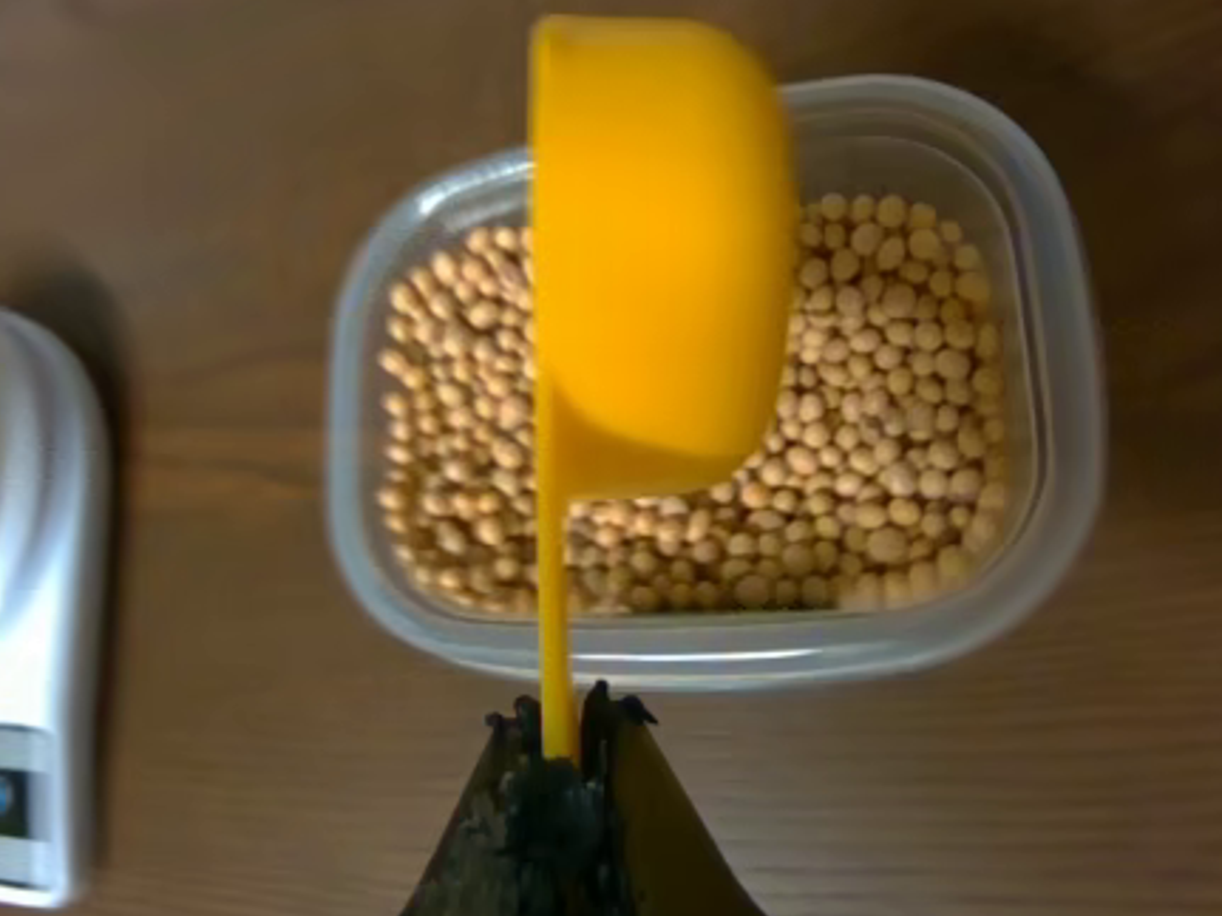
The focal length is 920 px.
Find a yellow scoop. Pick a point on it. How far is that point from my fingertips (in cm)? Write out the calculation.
Where the fingertips would meet: at (539, 798), depth ≈ 9.5 cm
Yellow scoop: at (659, 129), depth ≈ 10.4 cm
Ahead = object depth − fingertip depth = 10.4 − 9.5 = 0.9 cm
Right of the fingertips ≈ 1.4 cm
Down from the fingertips ≈ -7.2 cm
Distance = √(ahead² + right² + down²) = √(0.9² + 1.4² + (-7.2)²) = 7.4 cm
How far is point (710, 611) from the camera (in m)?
0.20
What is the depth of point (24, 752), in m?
0.32
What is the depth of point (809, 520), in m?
0.20
